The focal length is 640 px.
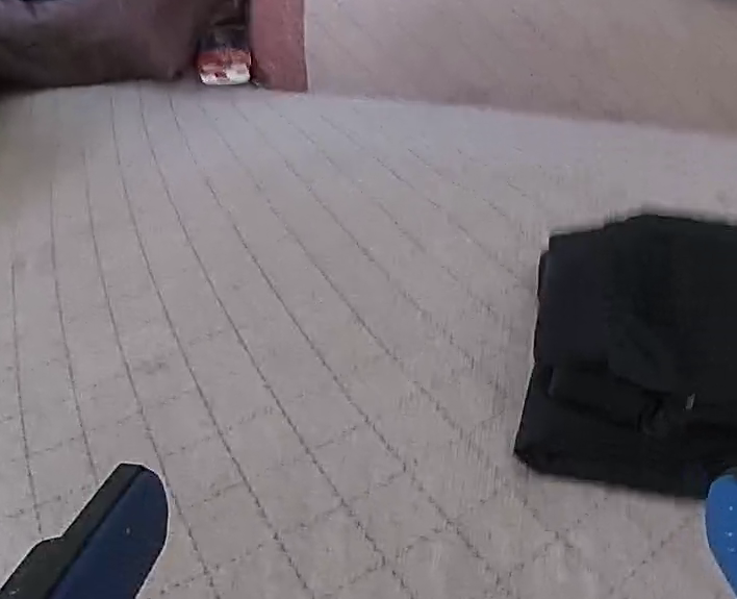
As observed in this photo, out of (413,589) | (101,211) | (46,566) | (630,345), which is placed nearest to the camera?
(46,566)

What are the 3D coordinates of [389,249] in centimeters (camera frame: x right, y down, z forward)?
(1.4, -3.3, 42.2)

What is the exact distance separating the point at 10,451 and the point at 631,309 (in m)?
0.320

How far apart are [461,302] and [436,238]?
0.231 ft

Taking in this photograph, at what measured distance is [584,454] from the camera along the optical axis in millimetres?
261

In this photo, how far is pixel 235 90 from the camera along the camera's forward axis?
0.689 metres

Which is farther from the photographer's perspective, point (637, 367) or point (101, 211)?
point (101, 211)

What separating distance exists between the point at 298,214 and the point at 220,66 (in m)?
0.337

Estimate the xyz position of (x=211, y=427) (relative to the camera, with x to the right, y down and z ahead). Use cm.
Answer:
(-7.8, 6.3, 30.5)

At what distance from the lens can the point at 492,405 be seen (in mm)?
310

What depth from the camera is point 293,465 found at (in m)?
0.287

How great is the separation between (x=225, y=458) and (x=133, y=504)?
19.5 centimetres

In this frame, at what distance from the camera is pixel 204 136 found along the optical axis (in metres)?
0.592

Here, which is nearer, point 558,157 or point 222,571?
point 222,571

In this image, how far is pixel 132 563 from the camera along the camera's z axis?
9.7 centimetres

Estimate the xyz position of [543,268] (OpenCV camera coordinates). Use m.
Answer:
(0.099, -0.017, 0.352)

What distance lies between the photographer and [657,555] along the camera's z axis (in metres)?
0.233

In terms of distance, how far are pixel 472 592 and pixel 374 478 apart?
7.0 centimetres

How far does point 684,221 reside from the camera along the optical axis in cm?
35.5

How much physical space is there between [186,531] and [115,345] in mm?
141

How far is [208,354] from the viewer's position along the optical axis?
34.8cm

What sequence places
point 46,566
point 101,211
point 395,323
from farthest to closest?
point 101,211, point 395,323, point 46,566

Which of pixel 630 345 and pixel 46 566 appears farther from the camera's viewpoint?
pixel 630 345
